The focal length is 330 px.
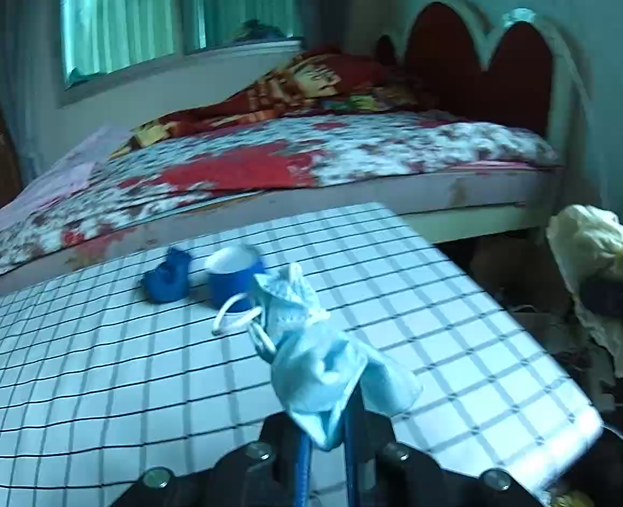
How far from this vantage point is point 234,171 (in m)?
0.632

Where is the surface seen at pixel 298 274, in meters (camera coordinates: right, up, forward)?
(-0.005, -0.008, 0.121)

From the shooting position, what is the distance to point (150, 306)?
399 mm

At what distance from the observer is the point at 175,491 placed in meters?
0.055

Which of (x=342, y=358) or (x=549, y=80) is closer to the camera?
(x=342, y=358)

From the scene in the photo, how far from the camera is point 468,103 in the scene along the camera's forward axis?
1.144 metres

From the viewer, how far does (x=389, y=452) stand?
0.222 ft

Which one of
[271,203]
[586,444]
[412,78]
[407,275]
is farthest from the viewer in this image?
[412,78]

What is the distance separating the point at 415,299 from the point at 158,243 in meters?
0.487

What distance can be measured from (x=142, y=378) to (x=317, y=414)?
0.928ft

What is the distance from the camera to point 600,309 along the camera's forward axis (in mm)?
117

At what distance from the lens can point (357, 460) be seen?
0.219 ft

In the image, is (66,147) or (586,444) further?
(66,147)

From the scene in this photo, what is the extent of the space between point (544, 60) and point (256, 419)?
1.201 m

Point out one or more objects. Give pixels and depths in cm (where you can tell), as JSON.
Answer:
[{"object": "crumpled light-blue face mask", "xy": [322, 352], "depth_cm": 9.5}, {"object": "dark round bin", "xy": [616, 498]}, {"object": "table", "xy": [66, 368], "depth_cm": 30.6}]

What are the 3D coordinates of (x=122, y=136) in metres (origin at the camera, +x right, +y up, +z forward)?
(-0.902, 0.597, 1.337)

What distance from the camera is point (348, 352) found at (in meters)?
0.096

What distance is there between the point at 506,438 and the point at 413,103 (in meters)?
1.429
